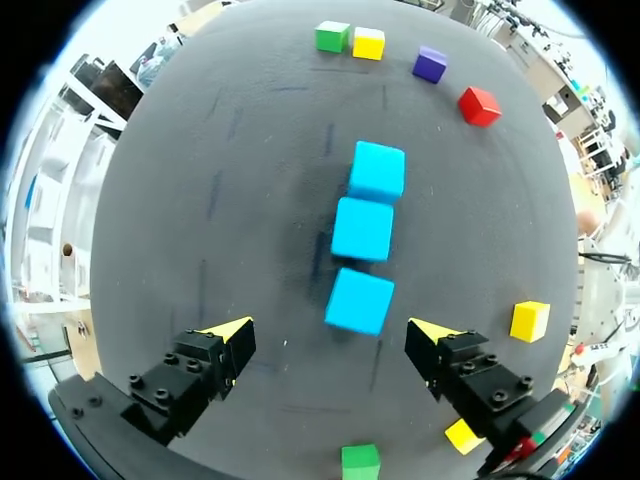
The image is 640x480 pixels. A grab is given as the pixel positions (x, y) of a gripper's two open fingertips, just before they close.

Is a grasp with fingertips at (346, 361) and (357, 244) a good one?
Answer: No

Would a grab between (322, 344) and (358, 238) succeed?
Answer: No

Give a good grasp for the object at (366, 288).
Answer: [[313, 285], [394, 307]]

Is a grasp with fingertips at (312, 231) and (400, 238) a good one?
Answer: Yes

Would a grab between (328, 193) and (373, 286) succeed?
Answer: No

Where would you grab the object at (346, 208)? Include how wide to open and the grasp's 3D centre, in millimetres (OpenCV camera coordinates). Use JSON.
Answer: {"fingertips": [[315, 229], [398, 241]], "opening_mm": 53, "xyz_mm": [18, -6, 130]}

